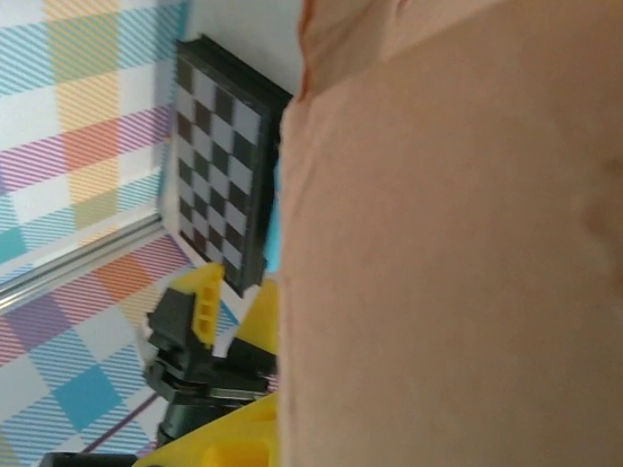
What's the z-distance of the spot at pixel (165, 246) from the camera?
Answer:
Roughly 981 millimeters.
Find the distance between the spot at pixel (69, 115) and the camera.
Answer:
Roughly 607 millimeters.
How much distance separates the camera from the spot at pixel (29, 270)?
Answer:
Roughly 816 millimeters.
